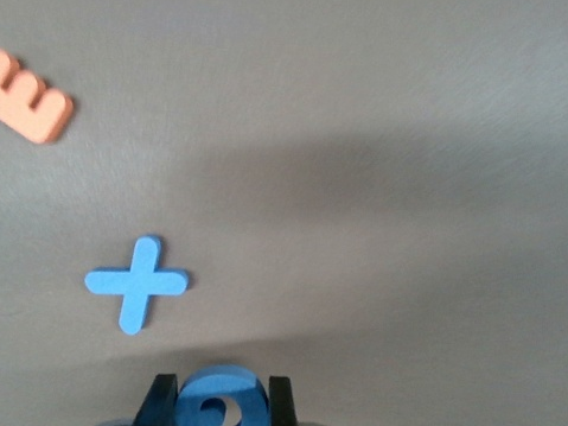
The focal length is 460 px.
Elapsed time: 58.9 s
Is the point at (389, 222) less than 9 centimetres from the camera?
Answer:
no
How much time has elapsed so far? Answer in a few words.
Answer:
58.9 seconds
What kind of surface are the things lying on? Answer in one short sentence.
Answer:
They are on a smooth, slightly shiny grey surface.
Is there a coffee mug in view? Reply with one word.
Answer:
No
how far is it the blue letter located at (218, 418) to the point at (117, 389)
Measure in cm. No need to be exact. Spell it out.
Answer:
five centimetres
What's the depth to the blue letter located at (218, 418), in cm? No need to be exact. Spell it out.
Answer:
fifteen centimetres
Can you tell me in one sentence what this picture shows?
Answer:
A dark gripper at the bottom edge is around a curved blue piece, with a blue plus-shaped piece and part of an orange piece lying on a plain grey surface.
